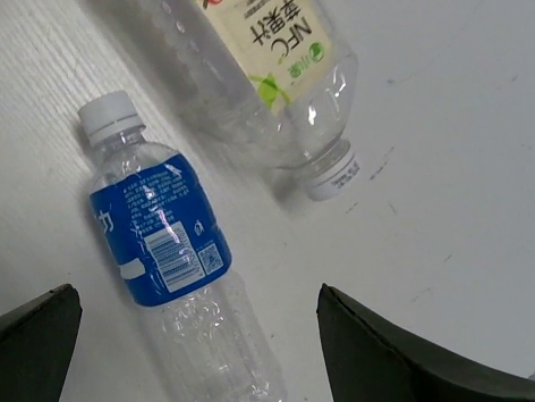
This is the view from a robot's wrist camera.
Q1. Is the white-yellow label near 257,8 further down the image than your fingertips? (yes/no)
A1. No.

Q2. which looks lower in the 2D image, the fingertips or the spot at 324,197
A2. The fingertips.

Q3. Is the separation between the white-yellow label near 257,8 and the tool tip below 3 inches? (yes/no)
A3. No.

